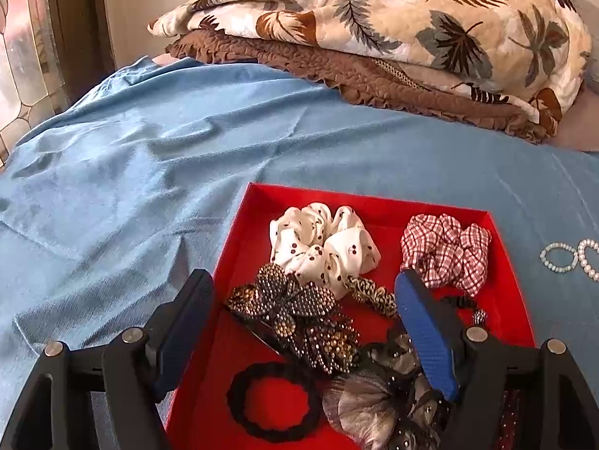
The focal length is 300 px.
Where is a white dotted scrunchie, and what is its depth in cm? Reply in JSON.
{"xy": [325, 249], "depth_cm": 22.1}
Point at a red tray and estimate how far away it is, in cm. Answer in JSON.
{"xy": [195, 411], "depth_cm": 14.1}
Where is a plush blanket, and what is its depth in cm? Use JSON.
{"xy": [484, 15], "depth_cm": 37.3}
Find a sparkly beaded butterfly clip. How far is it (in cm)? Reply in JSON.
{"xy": [295, 319], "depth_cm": 15.5}
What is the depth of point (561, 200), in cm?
32.7
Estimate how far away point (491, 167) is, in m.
0.38
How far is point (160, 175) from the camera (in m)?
0.30
